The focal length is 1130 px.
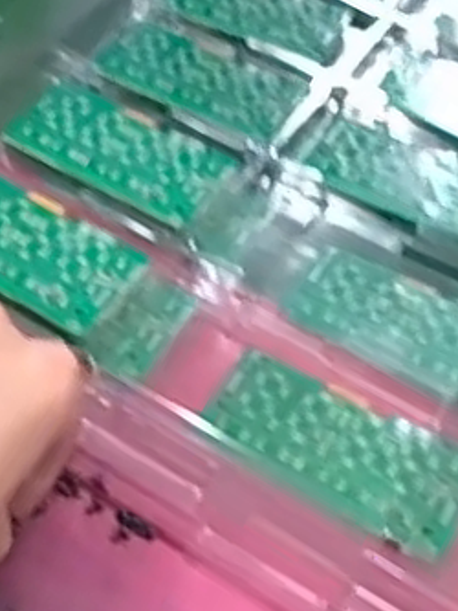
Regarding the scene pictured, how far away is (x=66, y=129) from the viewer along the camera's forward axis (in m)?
0.482

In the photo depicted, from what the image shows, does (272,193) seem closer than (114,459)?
No

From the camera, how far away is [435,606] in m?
0.381

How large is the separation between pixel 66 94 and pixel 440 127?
17.5 cm

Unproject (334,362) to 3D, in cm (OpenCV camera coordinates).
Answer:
(4.0, 2.1, 44.4)

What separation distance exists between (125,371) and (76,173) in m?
0.097

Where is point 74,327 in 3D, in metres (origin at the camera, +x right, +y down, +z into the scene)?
(-0.056, 0.008, 0.409)

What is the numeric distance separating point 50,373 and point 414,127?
0.270 meters

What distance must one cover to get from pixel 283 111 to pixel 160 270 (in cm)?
11.7

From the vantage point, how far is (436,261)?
0.483m

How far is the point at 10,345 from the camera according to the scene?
12.37 inches

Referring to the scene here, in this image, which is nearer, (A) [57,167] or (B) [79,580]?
(B) [79,580]

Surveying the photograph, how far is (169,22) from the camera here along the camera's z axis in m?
0.546

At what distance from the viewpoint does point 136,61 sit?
52.5 cm

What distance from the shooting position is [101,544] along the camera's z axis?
1.259 ft

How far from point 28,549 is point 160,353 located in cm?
8.9

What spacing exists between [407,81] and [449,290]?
0.125 metres

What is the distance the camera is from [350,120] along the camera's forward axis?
521 millimetres

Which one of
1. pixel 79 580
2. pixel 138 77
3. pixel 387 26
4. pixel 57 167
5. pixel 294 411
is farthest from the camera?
pixel 387 26

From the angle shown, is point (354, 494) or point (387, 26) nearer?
point (354, 494)

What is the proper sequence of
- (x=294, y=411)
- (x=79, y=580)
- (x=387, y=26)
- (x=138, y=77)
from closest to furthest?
(x=79, y=580) < (x=294, y=411) < (x=138, y=77) < (x=387, y=26)

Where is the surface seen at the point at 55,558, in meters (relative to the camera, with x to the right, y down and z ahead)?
(-0.057, 0.081, 0.377)

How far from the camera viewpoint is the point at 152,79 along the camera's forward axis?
1.704 ft
